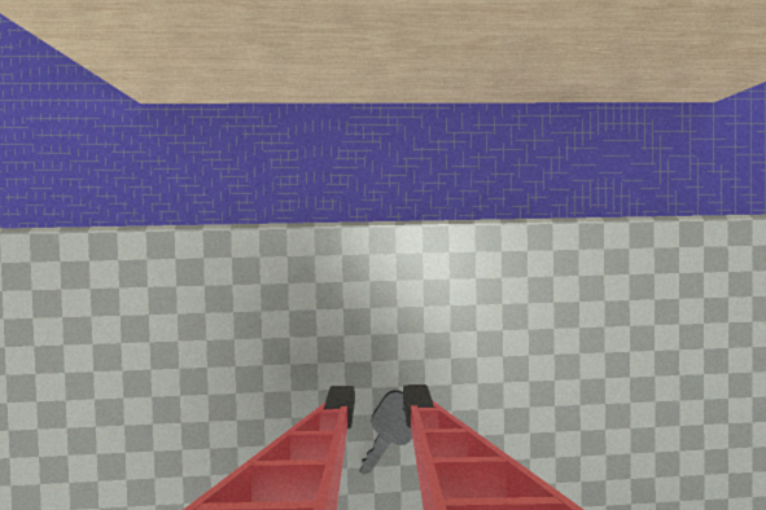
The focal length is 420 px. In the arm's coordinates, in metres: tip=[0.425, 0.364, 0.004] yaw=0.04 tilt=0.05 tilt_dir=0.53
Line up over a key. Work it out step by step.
Key: at (386, 429)
Spot straight below the gripper: (373, 349)
Gap right in the picture ≈ 0.006 m
Gap up in the picture ≈ -0.038 m
Picture right, in the arm's axes = (cos(yaw), sin(yaw)) = (cos(0.04), sin(0.04)) = (0.999, 0.040)
Picture up, in the arm's axes = (-sin(yaw), cos(yaw)) = (-0.040, 0.999)
Move = gap right * picture right + gap up * picture up = 0.006 * (0.999, 0.040) + (-0.038) * (-0.040, 0.999) = (0.008, -0.038) m
Goal = tip + move = (0.425, 0.364) + (0.008, -0.038) = (0.433, 0.326) m
Length of the move = sqrt(0.008^2 + (-0.038)^2) = 0.039 m
Already lined up (within 0.02 m)? 0.039 >= 0.02, so no
